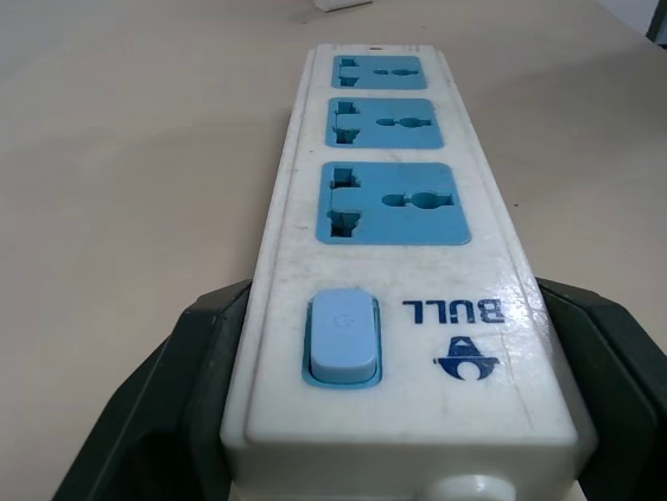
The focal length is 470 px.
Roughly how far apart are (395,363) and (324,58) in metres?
0.144

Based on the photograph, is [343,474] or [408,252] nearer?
[343,474]

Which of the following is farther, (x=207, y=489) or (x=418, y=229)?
(x=418, y=229)

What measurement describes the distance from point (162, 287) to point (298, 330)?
0.066 m

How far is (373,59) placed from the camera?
17.9 centimetres

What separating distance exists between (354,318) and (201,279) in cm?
6.9

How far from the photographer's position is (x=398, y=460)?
2.66 inches

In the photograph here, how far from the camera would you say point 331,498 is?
0.075m

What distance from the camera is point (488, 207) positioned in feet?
0.348

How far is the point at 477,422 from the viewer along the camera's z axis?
0.218ft

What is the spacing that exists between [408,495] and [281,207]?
2.57 inches

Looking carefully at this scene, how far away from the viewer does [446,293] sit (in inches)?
3.35

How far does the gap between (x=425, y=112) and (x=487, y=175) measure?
3.7cm

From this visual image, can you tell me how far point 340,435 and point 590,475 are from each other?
0.039 m

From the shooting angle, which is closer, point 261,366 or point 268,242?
point 261,366

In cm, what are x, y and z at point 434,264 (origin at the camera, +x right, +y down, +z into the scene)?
(2.0, 0.3, 9.2)

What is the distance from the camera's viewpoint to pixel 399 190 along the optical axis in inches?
4.37

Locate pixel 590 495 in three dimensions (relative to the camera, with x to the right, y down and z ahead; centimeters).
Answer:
(3.9, 3.8, 6.9)

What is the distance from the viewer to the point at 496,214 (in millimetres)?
104

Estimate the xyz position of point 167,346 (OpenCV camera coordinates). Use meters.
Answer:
(-0.025, 0.014, 0.070)

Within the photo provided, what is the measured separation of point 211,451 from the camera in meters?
0.064
